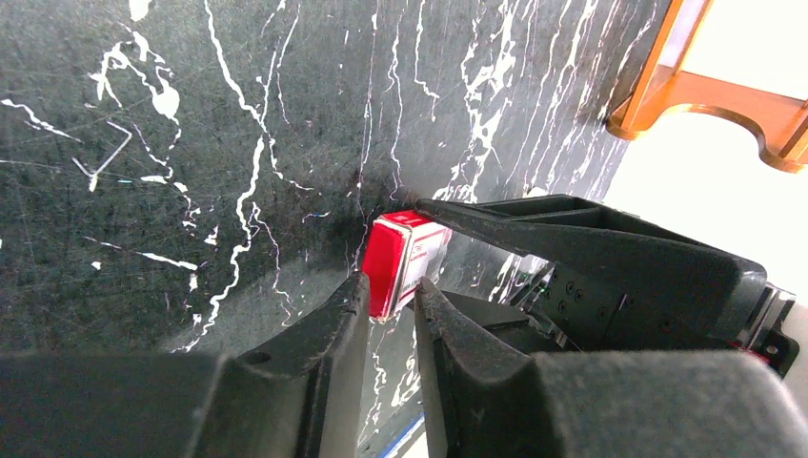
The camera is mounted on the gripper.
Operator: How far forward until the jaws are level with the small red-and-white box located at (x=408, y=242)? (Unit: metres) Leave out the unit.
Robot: 0.013
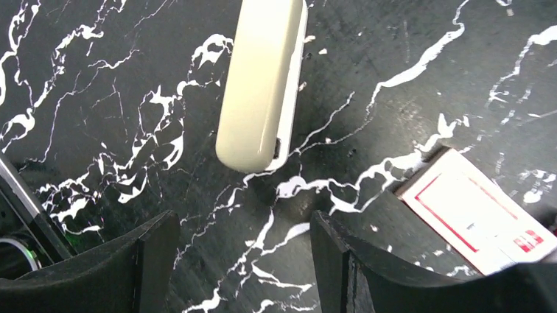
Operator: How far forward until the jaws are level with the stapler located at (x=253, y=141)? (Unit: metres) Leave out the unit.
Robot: 0.033
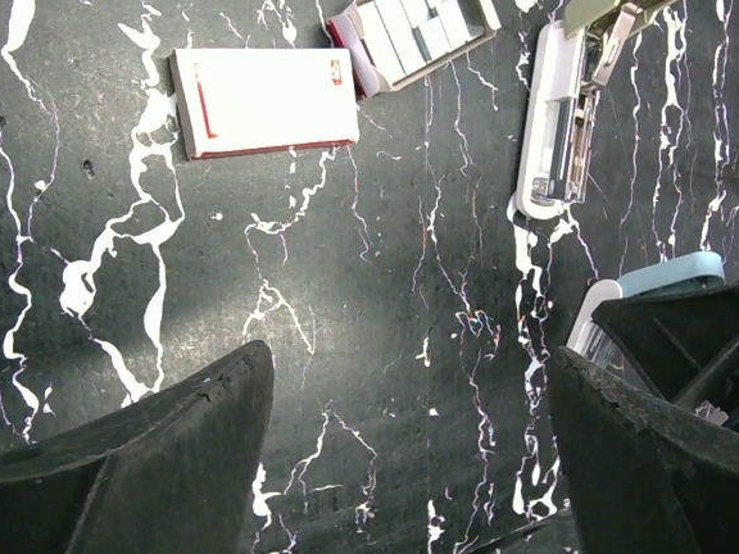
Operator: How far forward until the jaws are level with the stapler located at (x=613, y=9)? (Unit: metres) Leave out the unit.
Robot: 0.190
